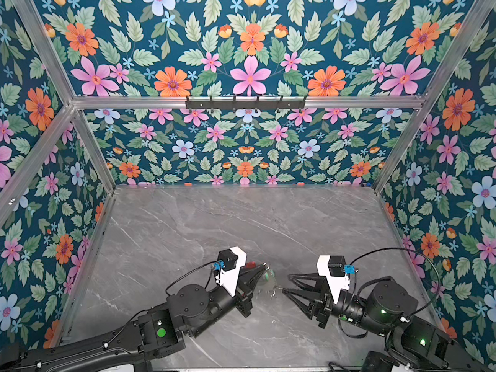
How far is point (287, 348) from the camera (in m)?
0.83
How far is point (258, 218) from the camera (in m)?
1.13
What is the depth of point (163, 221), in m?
1.11
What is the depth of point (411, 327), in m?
0.51
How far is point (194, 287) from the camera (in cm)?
48.9
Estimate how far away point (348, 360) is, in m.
0.80
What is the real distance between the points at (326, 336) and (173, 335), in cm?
53.4
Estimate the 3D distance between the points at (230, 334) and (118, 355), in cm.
44.3
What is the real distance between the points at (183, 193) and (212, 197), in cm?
12.8
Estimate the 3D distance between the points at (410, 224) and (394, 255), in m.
0.15
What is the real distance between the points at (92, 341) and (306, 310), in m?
0.41
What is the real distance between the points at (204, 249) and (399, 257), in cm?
70.8
